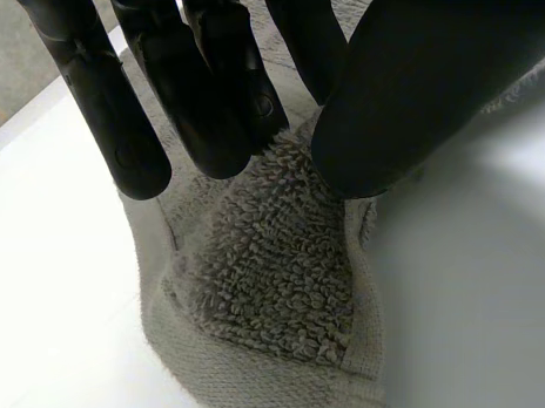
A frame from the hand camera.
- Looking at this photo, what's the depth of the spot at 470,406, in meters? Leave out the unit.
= 0.11
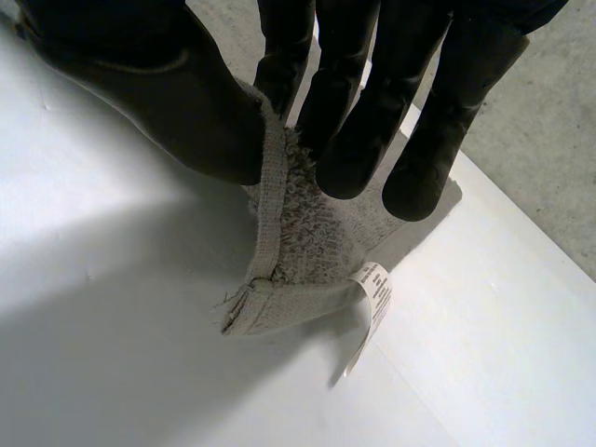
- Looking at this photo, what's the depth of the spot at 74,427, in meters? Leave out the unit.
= 0.09
